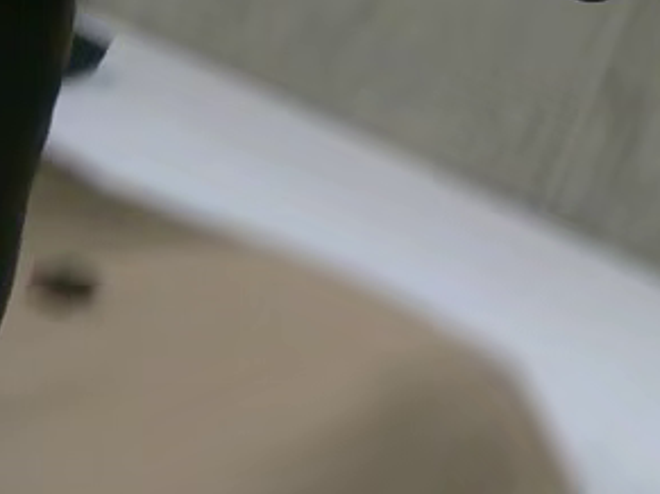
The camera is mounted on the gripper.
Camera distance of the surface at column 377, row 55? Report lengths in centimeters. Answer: It's roughly 75.4 cm from the lens.
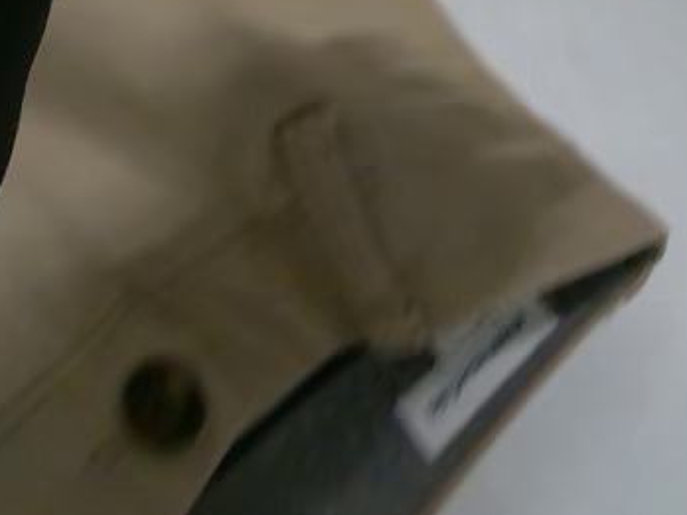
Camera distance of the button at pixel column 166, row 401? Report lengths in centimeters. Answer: It's roughly 17.8 cm from the lens.
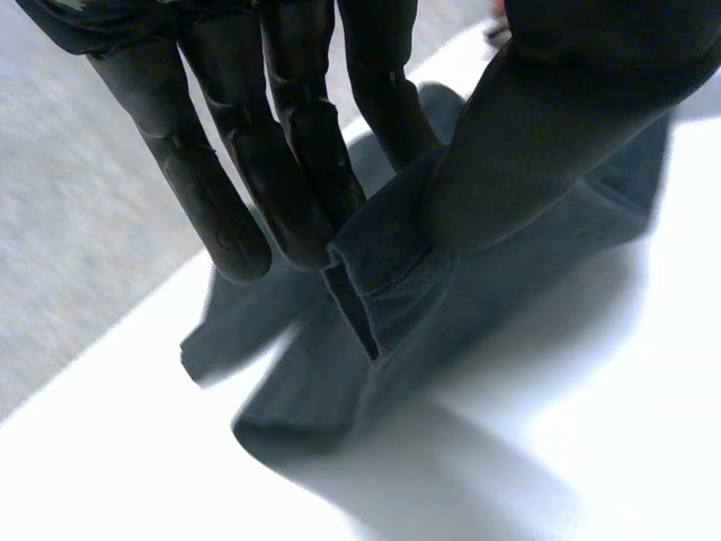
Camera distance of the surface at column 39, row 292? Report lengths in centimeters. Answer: It's roughly 61.8 cm from the lens.
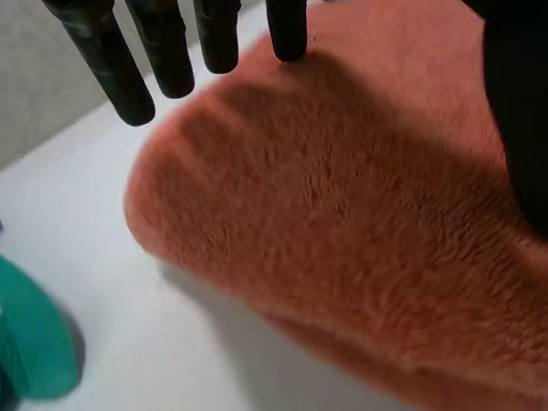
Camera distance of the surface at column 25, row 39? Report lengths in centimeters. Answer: It's roughly 59.1 cm from the lens.
